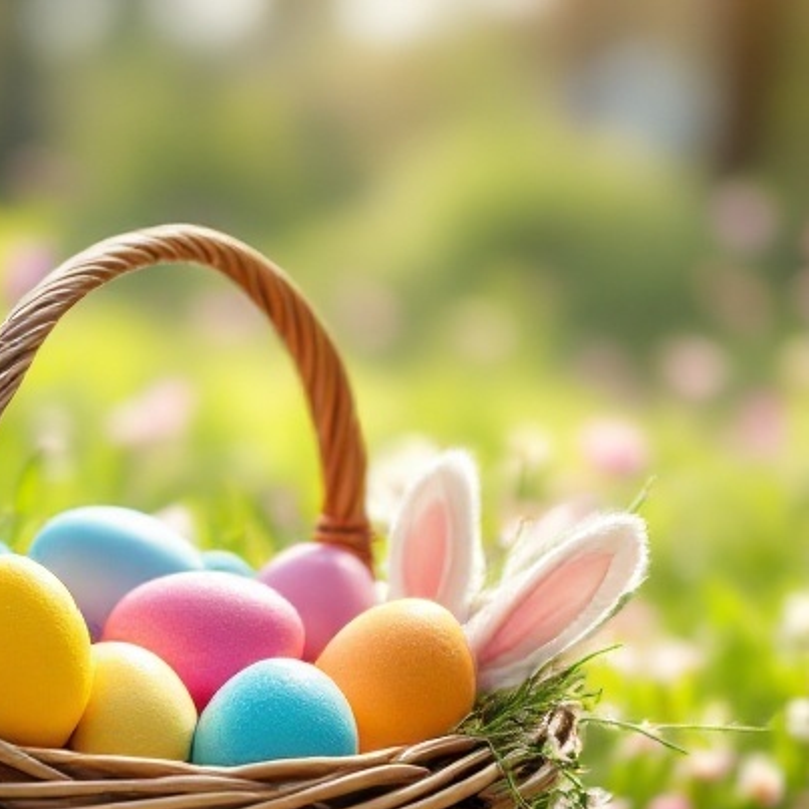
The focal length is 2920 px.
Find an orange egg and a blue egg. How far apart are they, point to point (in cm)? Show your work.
Orange egg: pixel (402, 671), depth: about 77.2 cm
Blue egg: pixel (111, 555), depth: about 83.3 cm
Difference across the image: about 8.6 cm
Depth difference = 83.3 - 77.2 = 6.1 cm
Total distance = sqrt(difference across the image^2 + depth difference^2) = sqrt(8.6^2 + 6.1^2) = 10.5 cm
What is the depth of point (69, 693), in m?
0.742
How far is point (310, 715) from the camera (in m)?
0.748
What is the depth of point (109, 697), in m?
0.757
